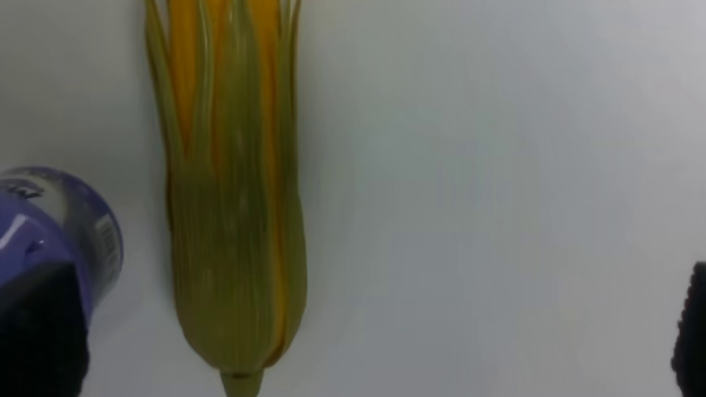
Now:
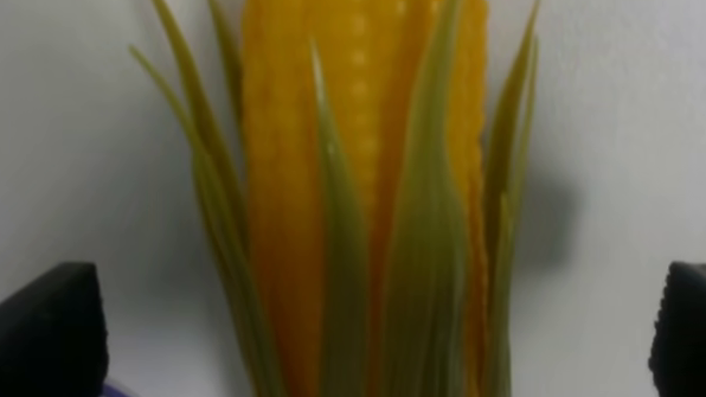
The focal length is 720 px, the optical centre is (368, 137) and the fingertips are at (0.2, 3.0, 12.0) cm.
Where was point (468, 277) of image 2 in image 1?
[264, 82]
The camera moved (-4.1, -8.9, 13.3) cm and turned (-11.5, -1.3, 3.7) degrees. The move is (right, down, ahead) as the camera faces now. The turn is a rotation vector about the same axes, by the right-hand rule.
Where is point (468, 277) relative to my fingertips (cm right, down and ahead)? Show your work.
Same point in image 1: (264, 82)
Lens distortion: small
With the camera's turn undone = (264, 82) rotated by (11.5, 1.3, -3.7) degrees = (269, -60)
Shift in y = -60 - 277 = -337 px
Pixels from centre = -60 - 137 = -197 px
Depth = (focal length × move down - pixels from centre × move ahead) / shift = (720 × (-8.9) - (-197) × 13.3) / (-337) = (-6408 - (-2620.1)) / (-337) = -3787.9 / (-337) = 11.2 cm
Right of the camera = (x - centre x) × depth / focal length = (468 - 368) × 11.2 / 720 = 1.6 cm
Down from the camera = (y - centre y) × depth / focal length = (277 - 137) × 11.2 / 720 = 2.2 cm
Offset = (right, down, depth) - fingertips = (1.6, 2.2, 11.2) - (0.2, 3.0, 12.0) = (1.4, -0.8, -0.8) cm
Between the fingers? maybe
